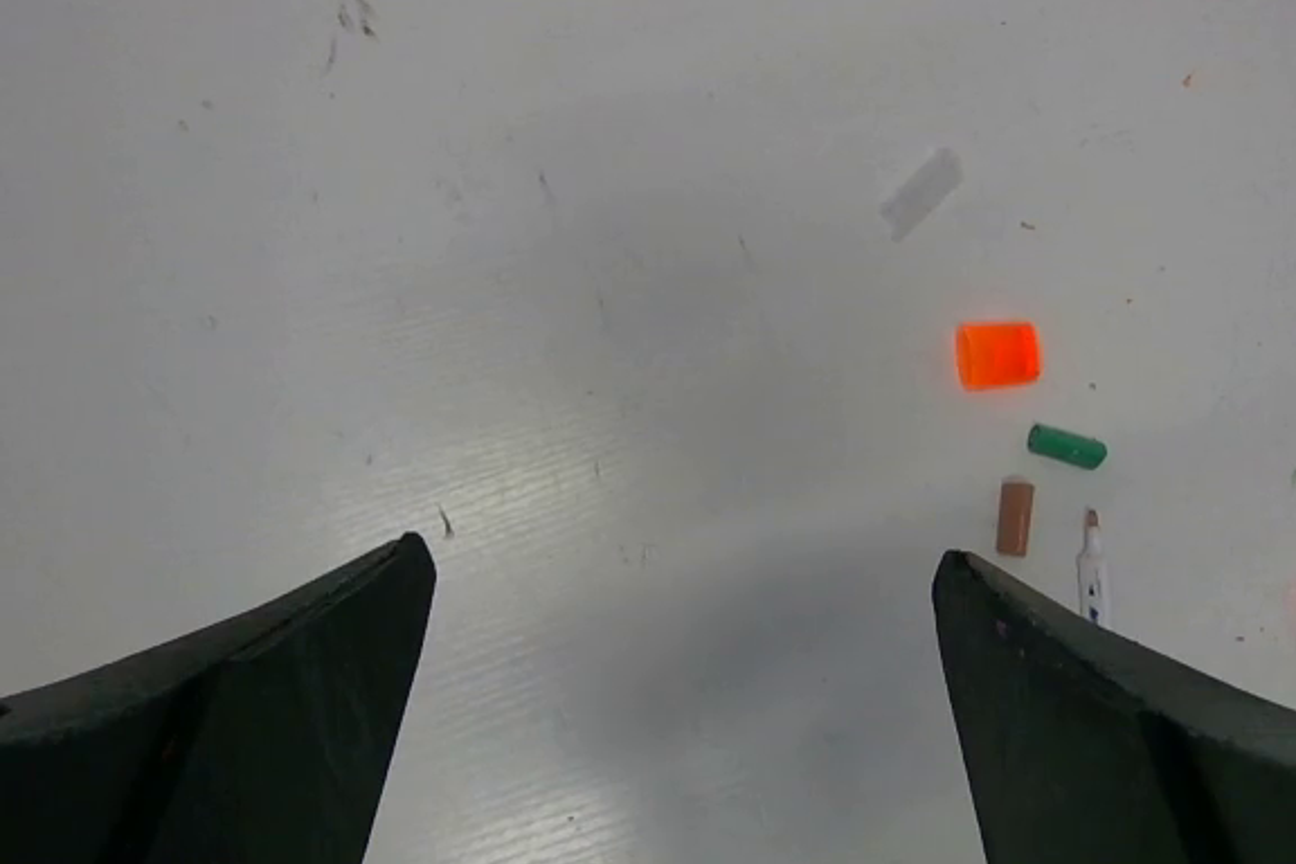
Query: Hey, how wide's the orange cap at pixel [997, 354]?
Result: 3.5 centimetres
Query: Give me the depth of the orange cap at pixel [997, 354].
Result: 37.6 centimetres
